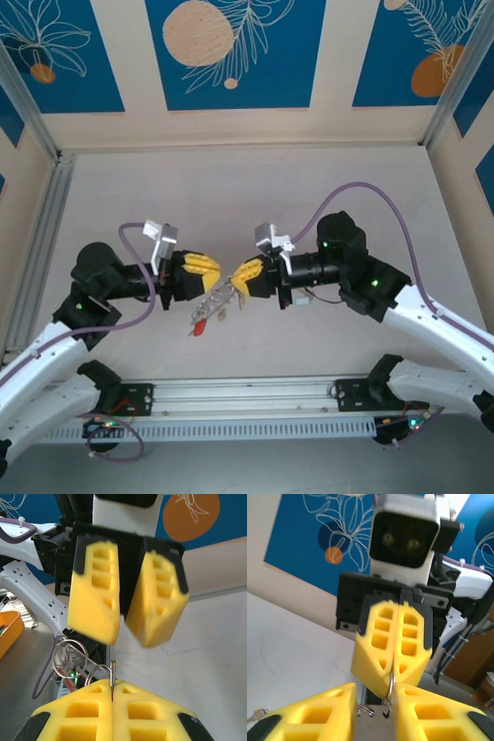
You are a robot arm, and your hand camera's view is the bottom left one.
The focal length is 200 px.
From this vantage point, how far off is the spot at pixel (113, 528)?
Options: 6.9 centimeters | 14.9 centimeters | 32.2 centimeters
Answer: 14.9 centimeters
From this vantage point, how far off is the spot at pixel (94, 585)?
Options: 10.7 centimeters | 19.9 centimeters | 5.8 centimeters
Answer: 10.7 centimeters
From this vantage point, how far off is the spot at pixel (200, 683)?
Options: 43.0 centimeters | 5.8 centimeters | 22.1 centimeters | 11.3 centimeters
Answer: 43.0 centimeters
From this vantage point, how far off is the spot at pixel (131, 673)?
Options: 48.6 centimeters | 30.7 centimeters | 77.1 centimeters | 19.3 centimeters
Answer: 48.6 centimeters
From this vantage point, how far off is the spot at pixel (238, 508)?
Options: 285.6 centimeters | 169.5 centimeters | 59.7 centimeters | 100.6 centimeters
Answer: 59.7 centimeters
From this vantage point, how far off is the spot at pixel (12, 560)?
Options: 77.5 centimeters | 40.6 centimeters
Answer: 40.6 centimeters
